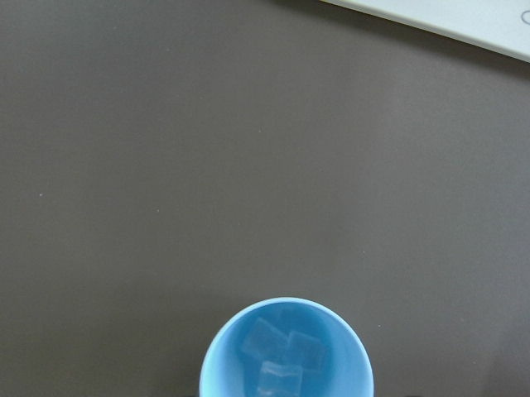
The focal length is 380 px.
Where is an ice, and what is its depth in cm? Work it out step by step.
Pixel: (280, 380)
Edges: (258, 378), (301, 382)
Size in pixels = √((301 − 258)² + (382 − 378)²) = 43 px
Real size ≈ 2.7 cm
Depth = focal length × real size / size in pixels = 380 × 2.7 / 43 = 23.9 cm
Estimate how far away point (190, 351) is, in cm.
25.0
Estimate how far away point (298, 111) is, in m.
0.28
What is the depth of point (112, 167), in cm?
27.1
